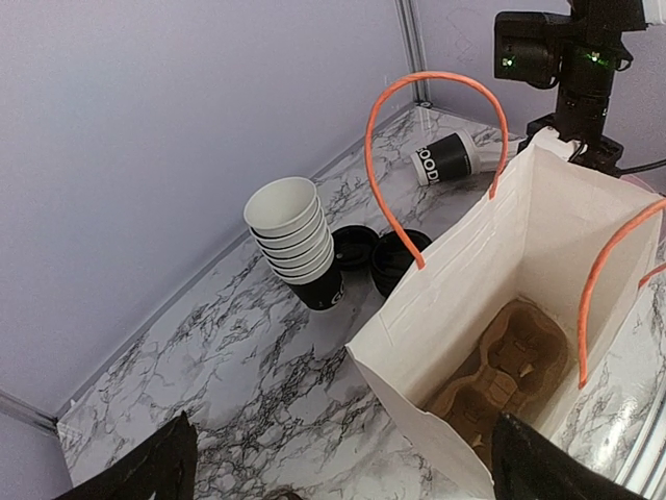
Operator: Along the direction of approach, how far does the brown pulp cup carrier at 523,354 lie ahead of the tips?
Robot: 0.236 metres
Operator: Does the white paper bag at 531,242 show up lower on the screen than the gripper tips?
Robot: No
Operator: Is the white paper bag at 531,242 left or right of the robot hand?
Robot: Right
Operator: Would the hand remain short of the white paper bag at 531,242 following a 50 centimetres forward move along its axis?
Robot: No
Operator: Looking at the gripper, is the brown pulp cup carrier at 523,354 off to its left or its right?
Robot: Right
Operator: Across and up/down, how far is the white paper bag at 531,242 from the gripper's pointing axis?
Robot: 0.183 metres to the right, 0.027 metres down
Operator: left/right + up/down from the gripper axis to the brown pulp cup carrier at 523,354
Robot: 0.226 metres to the right, 0.181 metres down
